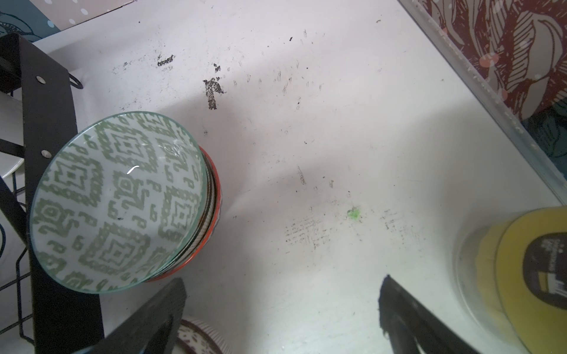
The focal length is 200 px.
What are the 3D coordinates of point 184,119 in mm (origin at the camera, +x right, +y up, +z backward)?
(-125, 66, -256)

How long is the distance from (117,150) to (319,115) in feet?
0.667

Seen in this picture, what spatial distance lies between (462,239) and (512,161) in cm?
9.9

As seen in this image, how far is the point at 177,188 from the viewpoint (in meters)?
0.185

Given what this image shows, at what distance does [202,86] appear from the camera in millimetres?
267

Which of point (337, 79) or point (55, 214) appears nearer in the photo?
point (55, 214)

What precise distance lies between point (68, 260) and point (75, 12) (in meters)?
0.436

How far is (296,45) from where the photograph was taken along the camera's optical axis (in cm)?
27.3

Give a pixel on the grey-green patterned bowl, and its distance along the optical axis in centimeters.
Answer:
(117, 202), 17.5 centimeters

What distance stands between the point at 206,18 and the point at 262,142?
0.219 m

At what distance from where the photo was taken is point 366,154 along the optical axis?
22.2 centimetres

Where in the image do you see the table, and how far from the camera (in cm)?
(306, 122), 23.9 cm

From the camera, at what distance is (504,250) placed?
14.0 cm

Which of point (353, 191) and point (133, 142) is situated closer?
point (133, 142)

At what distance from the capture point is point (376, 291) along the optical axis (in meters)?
0.185

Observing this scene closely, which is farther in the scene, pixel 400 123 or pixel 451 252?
pixel 400 123

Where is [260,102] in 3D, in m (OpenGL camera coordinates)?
(-0.027, 0.085, -0.252)

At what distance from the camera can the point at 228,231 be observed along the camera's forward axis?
8.33 inches

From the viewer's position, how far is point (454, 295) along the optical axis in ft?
0.585
